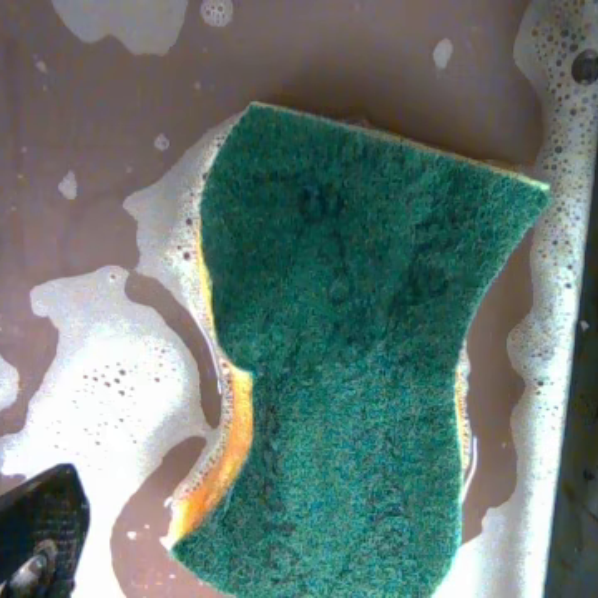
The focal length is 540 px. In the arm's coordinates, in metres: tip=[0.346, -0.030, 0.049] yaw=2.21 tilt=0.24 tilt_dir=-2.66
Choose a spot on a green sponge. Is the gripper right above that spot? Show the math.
Green sponge: at (349, 333)
Spot straight below the gripper: (343, 429)
Error right in the image ≈ 0.002 m
Error up in the image ≈ 0.022 m
Image right, in the arm's axes = (cos(yaw), sin(yaw)) = (cos(2.21), sin(2.21)) = (-0.597, 0.803)
Image up, in the arm's axes = (-sin(yaw), cos(yaw)) = (-0.803, -0.597)
Move = error right × image right + error up × image up = 0.002 × (-0.597, 0.803) + 0.022 × (-0.803, -0.597) = (-0.019, -0.012) m
Goal = tip + move = (0.346, -0.030) + (-0.019, -0.012) = (0.327, -0.042) m
Distance to move = √((-0.019)² + (-0.012)²) = 0.022 m
Lined up (within 0.02 m)? 0.022 ≥ 0.02, so no
